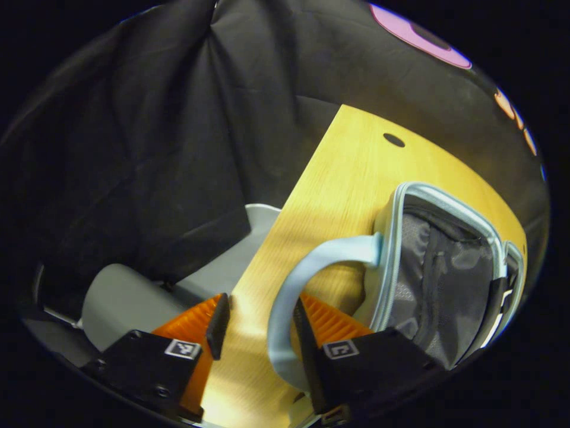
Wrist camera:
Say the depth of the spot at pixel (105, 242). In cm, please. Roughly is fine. 36 centimeters
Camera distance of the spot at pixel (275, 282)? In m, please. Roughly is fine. 0.16 meters
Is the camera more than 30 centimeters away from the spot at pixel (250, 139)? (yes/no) yes
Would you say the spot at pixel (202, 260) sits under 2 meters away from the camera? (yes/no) yes
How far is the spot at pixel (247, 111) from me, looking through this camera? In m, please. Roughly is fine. 0.52 meters
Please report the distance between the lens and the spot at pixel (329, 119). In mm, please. 492 millimeters
